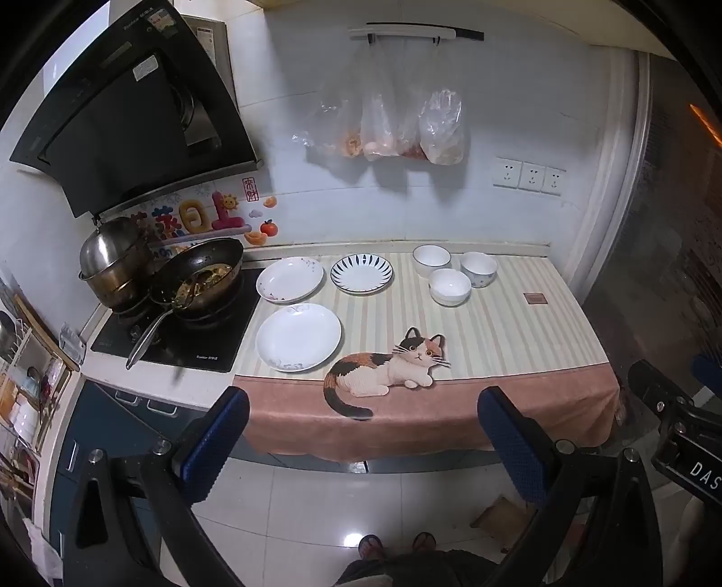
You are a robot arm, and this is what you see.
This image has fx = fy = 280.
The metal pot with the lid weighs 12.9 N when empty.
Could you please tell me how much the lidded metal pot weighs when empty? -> 12.9 N.
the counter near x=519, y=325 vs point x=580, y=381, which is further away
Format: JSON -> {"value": "counter near x=519, y=325"}
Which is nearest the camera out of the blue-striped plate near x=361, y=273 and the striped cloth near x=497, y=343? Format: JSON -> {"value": "striped cloth"}
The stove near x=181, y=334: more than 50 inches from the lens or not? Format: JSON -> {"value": false}
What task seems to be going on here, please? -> Cooking or getting ready to serve food.
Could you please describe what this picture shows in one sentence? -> It shows a wide-angle view of a kitchen, with a wok on a stove beside plates and bowls set out on a covered counter, and black gripper parts at the edges.
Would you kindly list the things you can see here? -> I can see a wok, a metal pot, a stove, a range hood, three plates, three bowls, hanging plastic bags, wall sockets and a covering with a cat picture.
